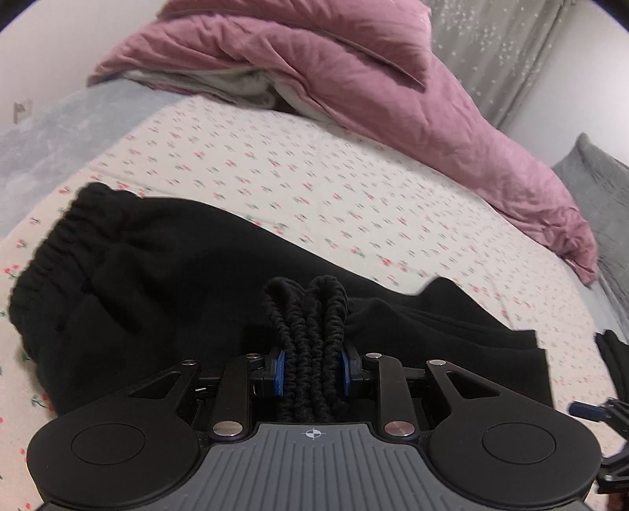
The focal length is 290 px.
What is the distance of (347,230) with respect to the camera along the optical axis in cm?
34.8

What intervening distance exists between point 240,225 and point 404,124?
531 mm

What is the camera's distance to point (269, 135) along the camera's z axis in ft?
1.52

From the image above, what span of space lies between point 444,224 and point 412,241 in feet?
0.45

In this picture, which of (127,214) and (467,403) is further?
(127,214)

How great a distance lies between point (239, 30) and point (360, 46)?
26.4cm

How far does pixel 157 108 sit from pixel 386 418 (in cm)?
55.9

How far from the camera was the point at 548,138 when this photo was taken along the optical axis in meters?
1.57

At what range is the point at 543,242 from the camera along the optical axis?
2.546ft

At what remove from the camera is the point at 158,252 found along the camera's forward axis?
14.5 centimetres

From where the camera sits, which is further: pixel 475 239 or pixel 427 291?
pixel 475 239

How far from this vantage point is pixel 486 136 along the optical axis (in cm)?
60.8

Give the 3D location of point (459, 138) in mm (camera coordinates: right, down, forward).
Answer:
(344, -315, 586)

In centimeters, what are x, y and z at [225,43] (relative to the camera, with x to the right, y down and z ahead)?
(-18.4, -46.5, 44.1)

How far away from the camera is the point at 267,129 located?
48.3 cm

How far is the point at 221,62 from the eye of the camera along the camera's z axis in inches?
18.68

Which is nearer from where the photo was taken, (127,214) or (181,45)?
(127,214)

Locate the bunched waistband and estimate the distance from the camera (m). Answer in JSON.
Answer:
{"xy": [309, 314], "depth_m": 0.125}

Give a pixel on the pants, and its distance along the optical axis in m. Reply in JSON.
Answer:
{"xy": [165, 267], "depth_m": 0.144}
